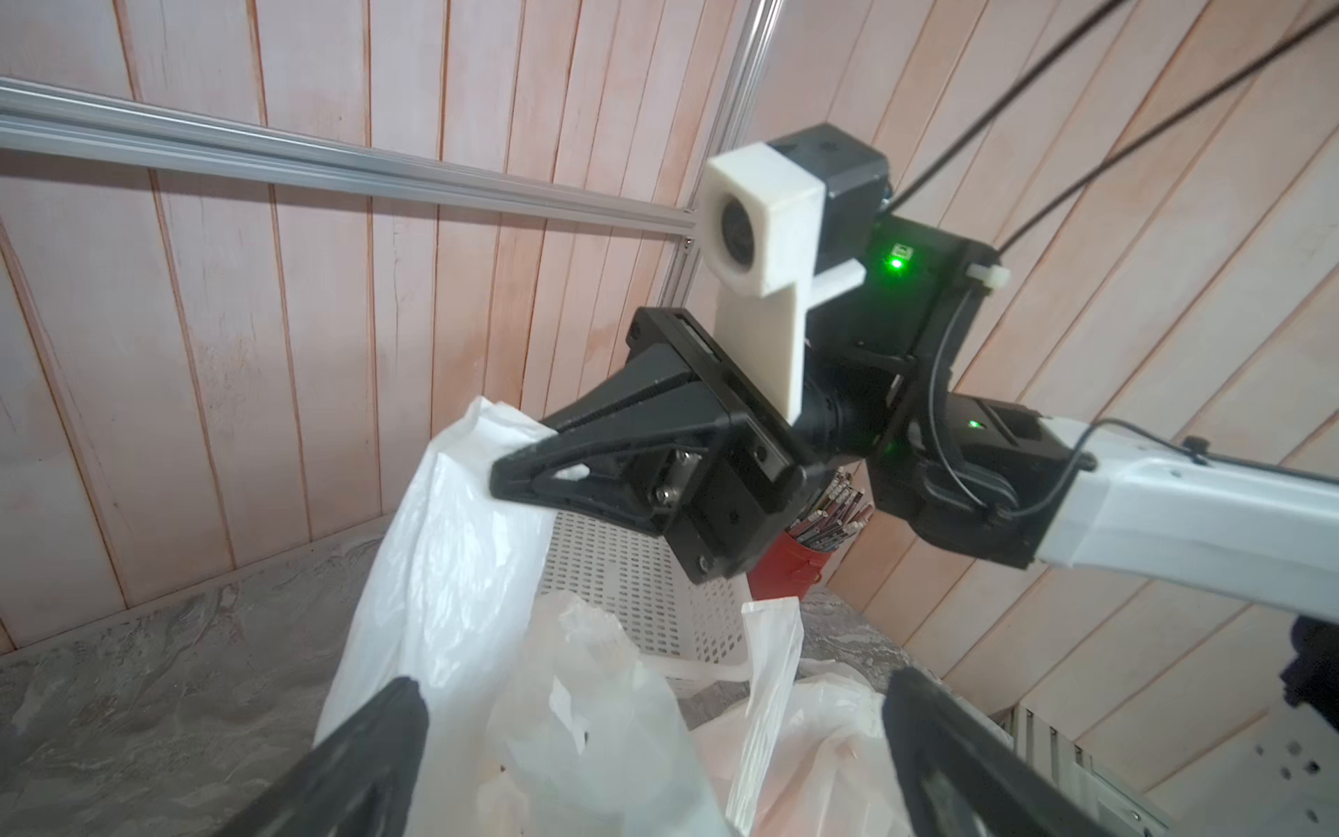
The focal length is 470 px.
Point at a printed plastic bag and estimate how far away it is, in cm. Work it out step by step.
Location: (453, 582)
Edge pixels: (362, 594), (521, 637)
Apparent size = sqrt((521 - 362)^2 + (637 - 594)^2) = 165 px
Physical size: about 5.1 cm
Distance from the camera = focal length * physical size / apparent size = 470 * 5.1 / 165 = 14.5 cm
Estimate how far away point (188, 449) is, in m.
0.411
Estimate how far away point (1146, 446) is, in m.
0.221
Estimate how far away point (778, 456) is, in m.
0.162
